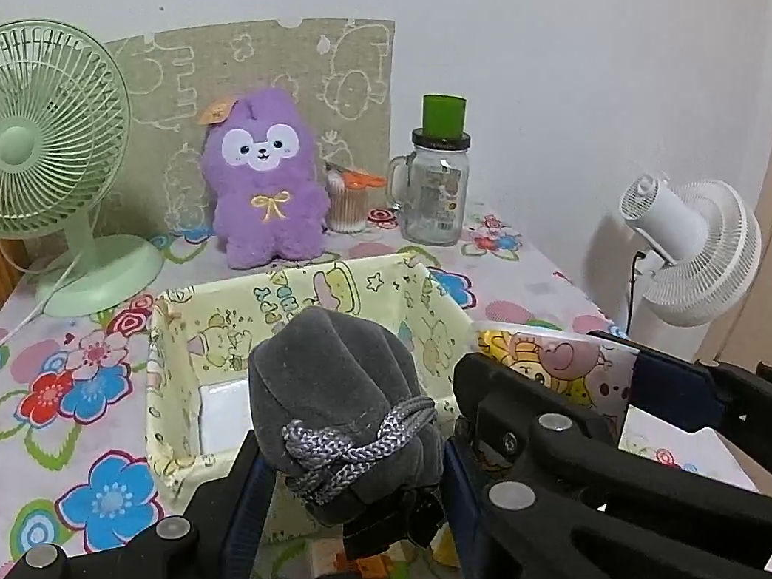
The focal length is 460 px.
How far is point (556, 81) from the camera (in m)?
0.607
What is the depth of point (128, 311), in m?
0.450
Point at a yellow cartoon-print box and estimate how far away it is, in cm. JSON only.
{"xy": [206, 330], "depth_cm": 31.7}
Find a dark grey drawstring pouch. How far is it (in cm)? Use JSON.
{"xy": [342, 414], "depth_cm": 10.0}
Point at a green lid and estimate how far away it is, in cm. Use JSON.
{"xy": [441, 110], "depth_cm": 47.7}
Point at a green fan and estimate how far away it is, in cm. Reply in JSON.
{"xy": [29, 114], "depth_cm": 28.0}
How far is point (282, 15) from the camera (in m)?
0.474
